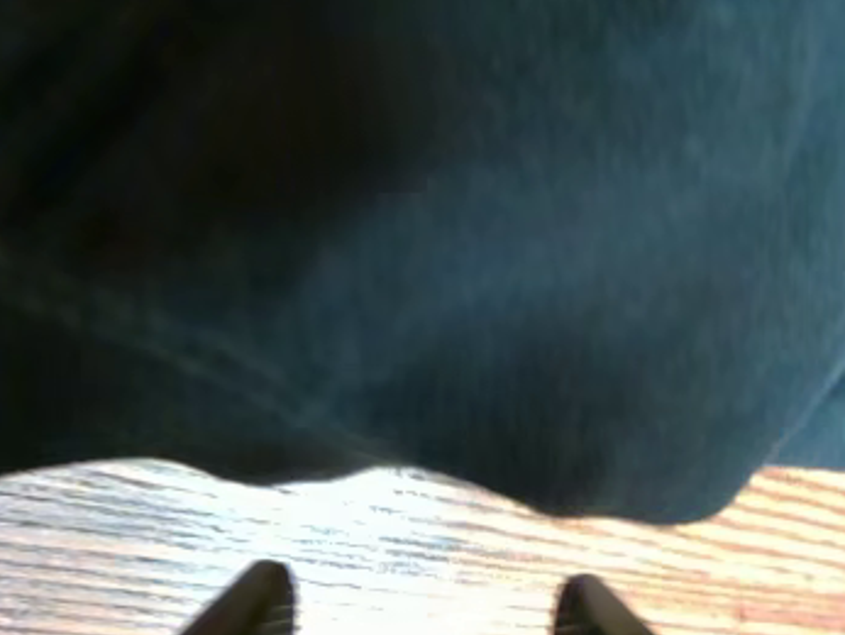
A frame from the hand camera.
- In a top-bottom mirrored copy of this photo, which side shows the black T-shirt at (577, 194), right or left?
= right
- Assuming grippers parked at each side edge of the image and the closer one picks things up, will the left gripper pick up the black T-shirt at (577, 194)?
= no
